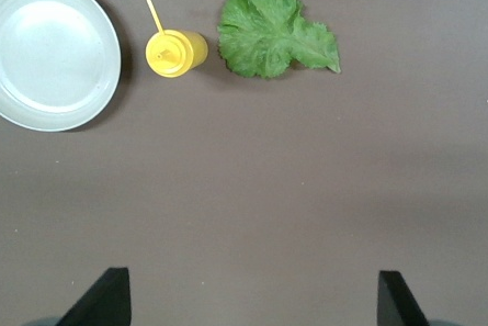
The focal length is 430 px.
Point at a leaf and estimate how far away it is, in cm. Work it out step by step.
Position in the image: (264, 31)
Endpoints: (220, 37), (326, 28)
Apparent span = √((326 − 220)² + (37 − 28)²) = 106 px
Actual span ≈ 13.9 cm
Depth = focal length × actual span / apparent span = 430 × 13.9 / 106 = 56.4 cm
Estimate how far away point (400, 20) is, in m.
0.564
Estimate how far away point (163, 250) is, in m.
0.619
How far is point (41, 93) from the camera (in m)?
0.562
